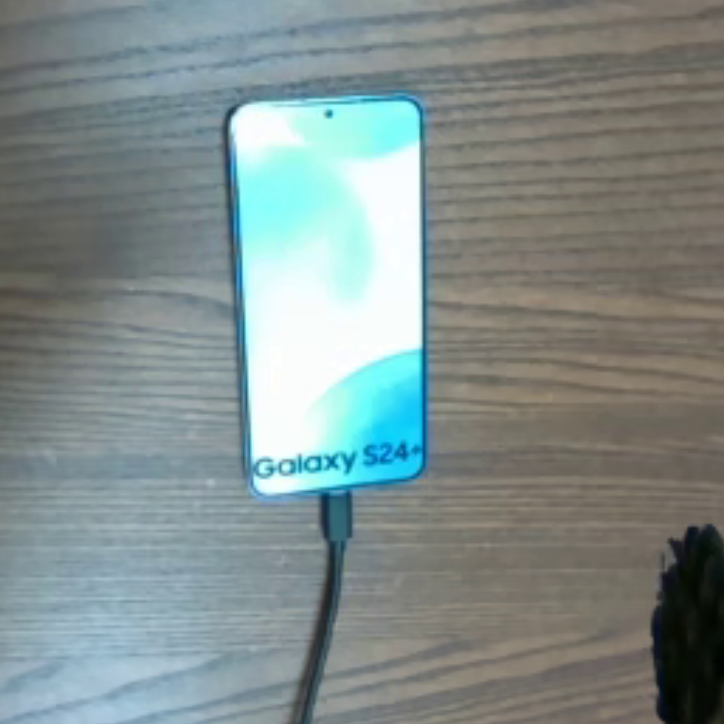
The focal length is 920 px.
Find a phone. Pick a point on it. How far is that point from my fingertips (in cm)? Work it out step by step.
Where the fingertips would meet: at (230, 590), depth ≈ 9.5 cm
Phone: at (328, 153), depth ≈ 34.5 cm
Ahead = object depth - fingertip depth = 34.5 - 9.5 = 25.0 cm
Right of the fingertips ≈ 3.4 cm
Down from the fingertips ≈ -7.6 cm
Distance = √(ahead² + right² + down²) = √(25.0² + 3.4² + (-7.6)²) = 26.3 cm
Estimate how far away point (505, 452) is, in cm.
39.5
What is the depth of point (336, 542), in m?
0.385
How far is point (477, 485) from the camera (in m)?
0.396
